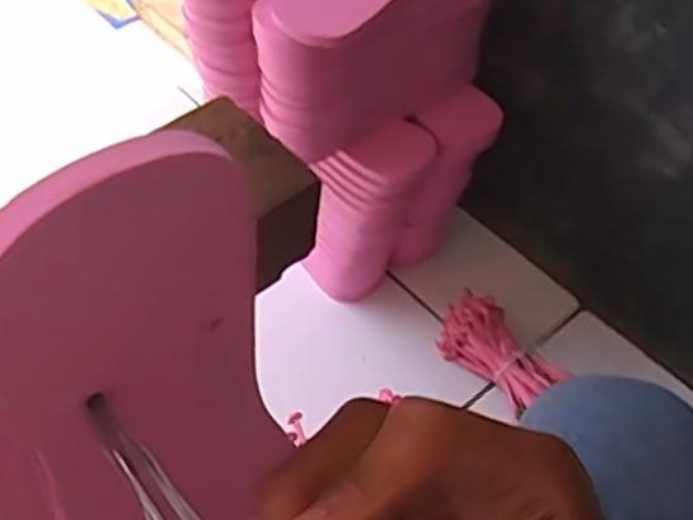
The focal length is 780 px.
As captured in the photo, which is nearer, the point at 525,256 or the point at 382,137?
the point at 382,137

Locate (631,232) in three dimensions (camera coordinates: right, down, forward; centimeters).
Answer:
(28.0, -2.8, 79.8)

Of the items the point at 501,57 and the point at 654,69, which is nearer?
the point at 654,69

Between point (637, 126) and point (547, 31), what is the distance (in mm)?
122

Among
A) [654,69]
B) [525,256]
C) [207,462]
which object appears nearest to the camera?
[207,462]

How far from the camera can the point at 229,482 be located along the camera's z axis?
23.1 centimetres

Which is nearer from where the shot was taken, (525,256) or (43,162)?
(525,256)

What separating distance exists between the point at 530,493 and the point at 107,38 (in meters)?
1.198

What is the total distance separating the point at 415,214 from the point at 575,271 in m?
0.197

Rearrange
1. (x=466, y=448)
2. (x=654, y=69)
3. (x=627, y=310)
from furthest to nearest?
(x=627, y=310) → (x=654, y=69) → (x=466, y=448)

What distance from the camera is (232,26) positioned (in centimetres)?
64.2

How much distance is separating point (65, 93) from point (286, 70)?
0.757 meters

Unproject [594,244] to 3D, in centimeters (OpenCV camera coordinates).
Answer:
(25.8, -1.6, 84.3)

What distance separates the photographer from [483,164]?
2.993 ft

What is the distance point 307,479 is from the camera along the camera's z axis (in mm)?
183

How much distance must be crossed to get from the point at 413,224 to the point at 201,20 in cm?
32.3

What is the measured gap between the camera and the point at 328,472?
18.5 cm

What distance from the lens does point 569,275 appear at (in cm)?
90.2

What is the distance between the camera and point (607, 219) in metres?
0.812

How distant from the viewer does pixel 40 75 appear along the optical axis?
4.267ft

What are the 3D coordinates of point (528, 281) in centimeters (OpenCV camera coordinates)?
(21.0, 2.5, 93.0)

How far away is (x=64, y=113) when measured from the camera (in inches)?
49.35

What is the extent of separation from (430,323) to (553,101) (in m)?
0.283
